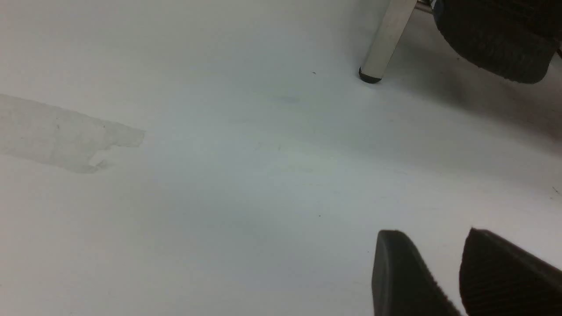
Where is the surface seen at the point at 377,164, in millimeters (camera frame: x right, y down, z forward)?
(75, 1, 319)

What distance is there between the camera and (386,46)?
1.187ft

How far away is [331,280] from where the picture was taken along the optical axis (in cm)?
23.6

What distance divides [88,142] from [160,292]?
11.8cm

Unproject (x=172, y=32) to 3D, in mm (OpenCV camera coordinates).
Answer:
(-107, -125, 381)

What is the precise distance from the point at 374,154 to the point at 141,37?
234 mm

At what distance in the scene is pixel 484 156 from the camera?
36.2 cm

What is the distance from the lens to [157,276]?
21.2cm

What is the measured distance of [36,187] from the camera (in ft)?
0.762

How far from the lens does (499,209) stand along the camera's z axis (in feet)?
1.033

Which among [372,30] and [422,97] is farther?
[372,30]

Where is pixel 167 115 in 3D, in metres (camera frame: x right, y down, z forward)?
(-0.088, -0.036, 0.300)

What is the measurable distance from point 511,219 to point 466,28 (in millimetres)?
151

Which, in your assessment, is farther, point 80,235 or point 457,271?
point 457,271

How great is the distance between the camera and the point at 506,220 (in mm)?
308

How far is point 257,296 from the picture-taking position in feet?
0.715

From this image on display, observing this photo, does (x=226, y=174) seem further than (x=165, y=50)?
No

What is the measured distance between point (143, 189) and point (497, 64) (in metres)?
0.265

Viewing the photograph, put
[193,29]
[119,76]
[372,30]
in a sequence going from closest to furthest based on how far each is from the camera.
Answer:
[119,76], [193,29], [372,30]

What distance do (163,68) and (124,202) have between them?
14.4 centimetres

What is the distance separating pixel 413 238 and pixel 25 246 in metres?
0.233

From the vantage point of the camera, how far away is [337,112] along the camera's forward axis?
14.00 inches

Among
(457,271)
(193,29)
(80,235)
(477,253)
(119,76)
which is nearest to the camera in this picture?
(477,253)
